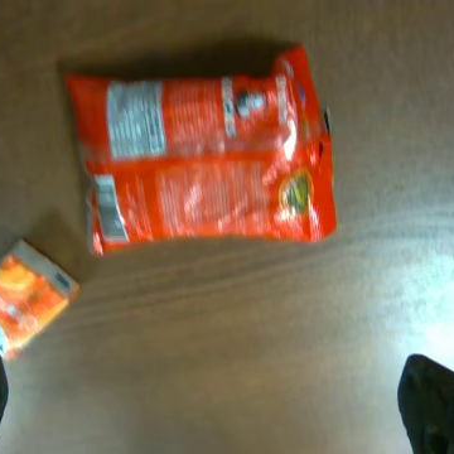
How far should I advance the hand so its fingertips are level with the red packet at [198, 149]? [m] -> 0.151 m
